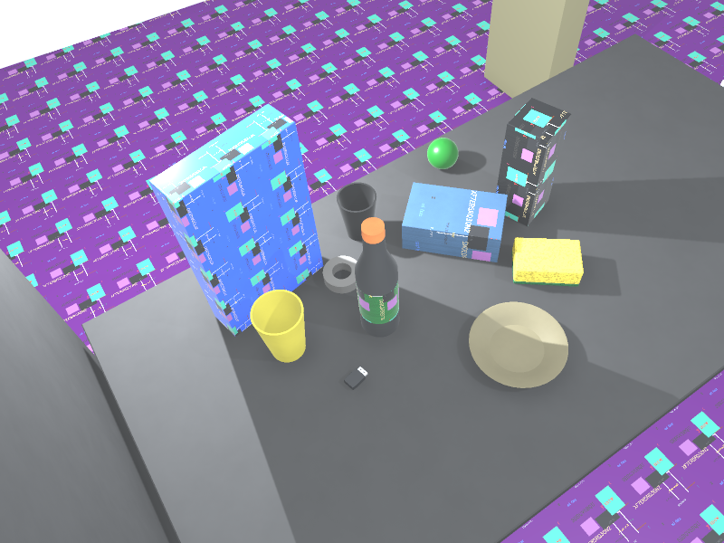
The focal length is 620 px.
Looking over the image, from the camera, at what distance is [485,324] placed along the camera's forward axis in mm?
943

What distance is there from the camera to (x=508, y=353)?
92.2 cm

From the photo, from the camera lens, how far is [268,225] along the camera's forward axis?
87.0cm

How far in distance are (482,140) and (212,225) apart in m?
0.611

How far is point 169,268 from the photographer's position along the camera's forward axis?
202.9 centimetres

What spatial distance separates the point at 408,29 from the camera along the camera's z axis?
2698 mm

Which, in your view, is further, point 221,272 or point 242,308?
point 242,308

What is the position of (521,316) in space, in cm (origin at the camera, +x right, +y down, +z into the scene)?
(24.3, 6.8, 94.9)

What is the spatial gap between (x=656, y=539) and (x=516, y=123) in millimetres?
1112

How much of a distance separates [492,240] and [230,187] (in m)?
0.426

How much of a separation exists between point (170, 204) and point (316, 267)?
0.338 metres

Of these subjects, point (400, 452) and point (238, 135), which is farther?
point (400, 452)

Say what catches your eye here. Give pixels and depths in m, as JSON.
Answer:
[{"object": "box", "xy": [531, 158], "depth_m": 0.947}, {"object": "cup", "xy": [279, 319], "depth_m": 0.941}, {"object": "ball", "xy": [442, 153], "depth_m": 1.108}]

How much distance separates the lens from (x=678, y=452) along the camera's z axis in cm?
158.4

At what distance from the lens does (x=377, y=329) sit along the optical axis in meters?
0.939

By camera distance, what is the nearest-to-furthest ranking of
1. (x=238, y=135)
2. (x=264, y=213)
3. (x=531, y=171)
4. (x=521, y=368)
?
1. (x=238, y=135)
2. (x=264, y=213)
3. (x=521, y=368)
4. (x=531, y=171)

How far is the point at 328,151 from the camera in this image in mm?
2295

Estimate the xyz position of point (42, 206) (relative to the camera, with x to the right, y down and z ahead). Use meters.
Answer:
(-1.142, -0.231, 2.227)
